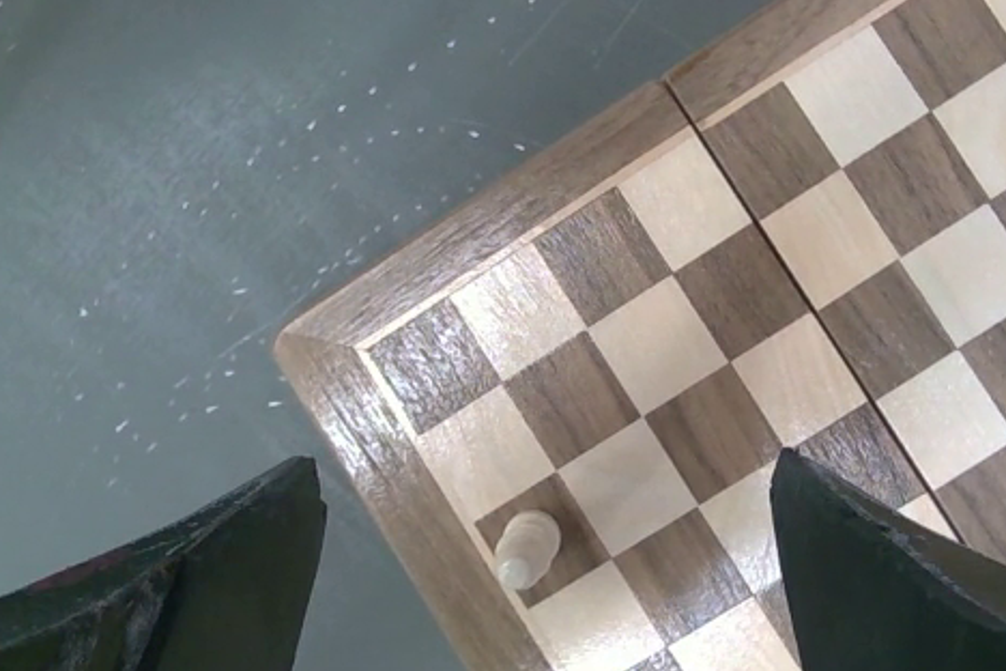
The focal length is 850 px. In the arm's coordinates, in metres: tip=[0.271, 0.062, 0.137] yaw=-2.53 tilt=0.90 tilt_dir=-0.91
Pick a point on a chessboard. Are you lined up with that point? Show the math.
Chessboard: at (921, 237)
Going straight down, the gripper lands at: (575, 441)
Offset right in the image ≈ 0.099 m
Offset up in the image ≈ 0.059 m
Image right, in the arm's axes = (cos(yaw), sin(yaw)) = (cos(-2.53), sin(-2.53)) = (-0.819, -0.574)
Image up, in the arm's axes = (-sin(yaw), cos(yaw)) = (0.574, -0.819)
Move = offset right · image right + offset up · image up = 0.099 · (-0.819, -0.574) + 0.059 · (0.574, -0.819) = (-0.047, -0.105) m
Target = tip + move = (0.271, 0.062) + (-0.047, -0.105) = (0.224, -0.043) m
Length of the move = √((-0.047)² + (-0.105)²) = 0.115 m
Lined up (within 0.02 m)? 0.115 ≥ 0.02, so no
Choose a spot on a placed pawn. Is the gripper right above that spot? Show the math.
Placed pawn: at (529, 545)
Going straight down, the gripper lands at: (575, 441)
Offset right in the image ≈ -0.011 m
Offset up in the image ≈ -0.026 m
Image right, in the arm's axes = (cos(yaw), sin(yaw)) = (cos(-2.53), sin(-2.53)) = (-0.819, -0.574)
Image up, in the arm's axes = (-sin(yaw), cos(yaw)) = (0.574, -0.819)
Move = offset right · image right + offset up · image up = -0.011 · (-0.819, -0.574) + (-0.026) · (0.574, -0.819) = (-0.006, 0.028) m
Target = tip + move = (0.271, 0.062) + (-0.006, 0.028) = (0.265, 0.090) m
Length of the move = √((-0.006)² + 0.028²) = 0.029 m
Lined up (within 0.02 m)? 0.029 ≥ 0.02, so no
